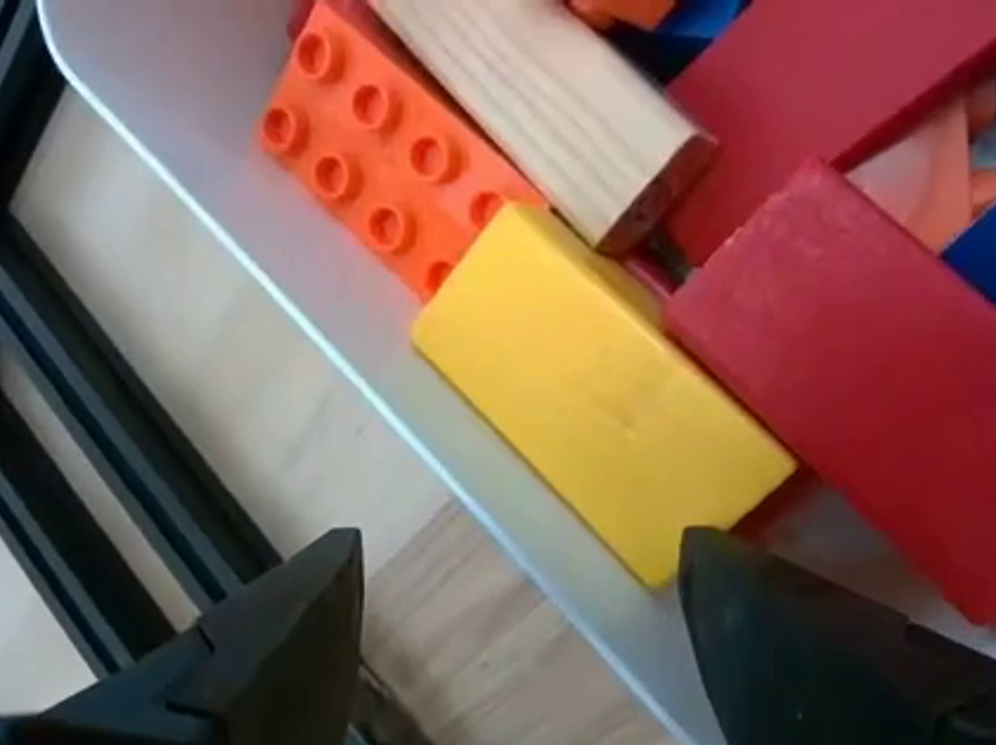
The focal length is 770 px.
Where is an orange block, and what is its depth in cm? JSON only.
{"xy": [365, 133], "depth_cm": 14.6}
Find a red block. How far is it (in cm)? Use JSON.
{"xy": [919, 400], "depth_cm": 9.7}
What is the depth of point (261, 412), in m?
0.231
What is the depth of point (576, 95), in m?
0.125
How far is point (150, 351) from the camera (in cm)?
24.9
